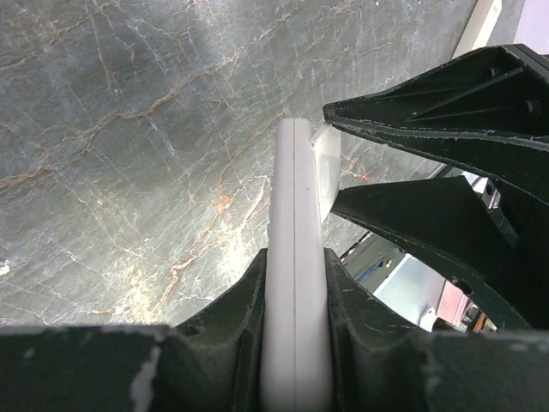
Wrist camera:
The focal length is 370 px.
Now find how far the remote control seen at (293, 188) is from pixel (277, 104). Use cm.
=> 11.1
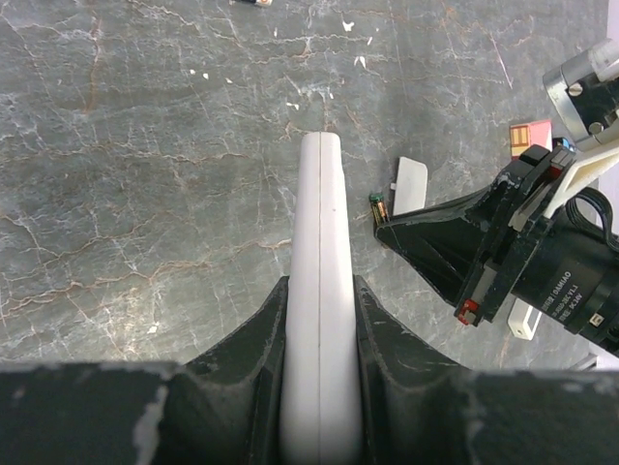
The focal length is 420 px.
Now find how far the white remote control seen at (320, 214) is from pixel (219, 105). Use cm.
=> 12.9
